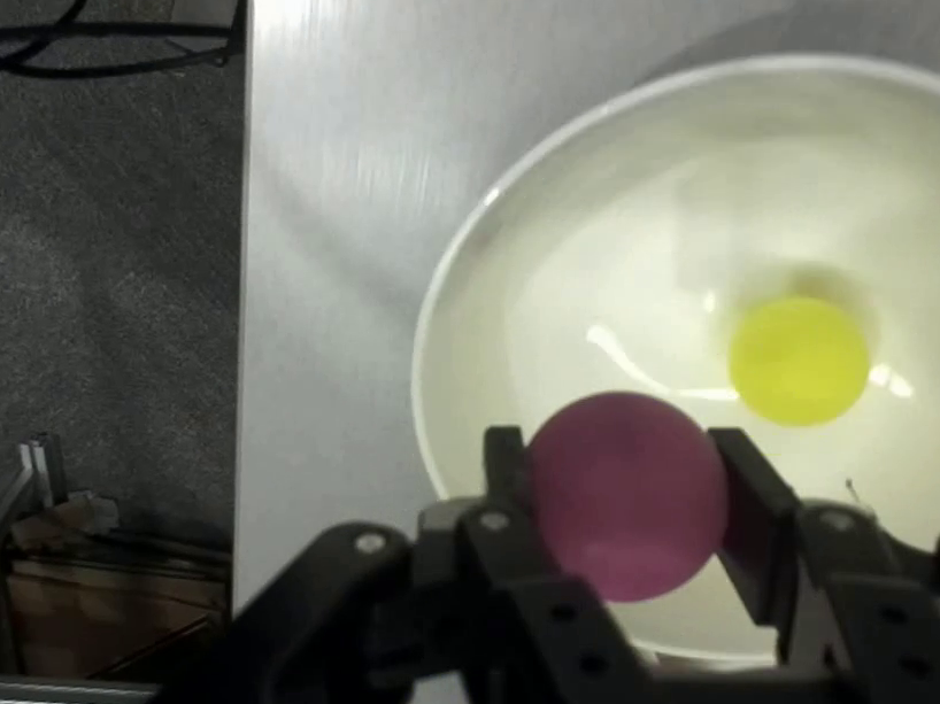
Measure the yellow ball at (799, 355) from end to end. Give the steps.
Physical span ≈ 3.9 cm
Edge pixels: (799, 295), (799, 426)
Apparent span = 426 - 295 = 131 px
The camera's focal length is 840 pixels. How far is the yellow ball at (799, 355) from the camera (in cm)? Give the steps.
Distance from the camera = focal length × physical span / apparent span = 840 × 3.9 / 131 = 25.0 cm
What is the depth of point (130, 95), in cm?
107.1
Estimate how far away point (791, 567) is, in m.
0.127
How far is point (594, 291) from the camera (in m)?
0.266
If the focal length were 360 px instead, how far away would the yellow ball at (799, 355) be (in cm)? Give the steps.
Distance from the camera = focal length × physical span / apparent span = 360 × 3.9 / 131 = 10.7 cm
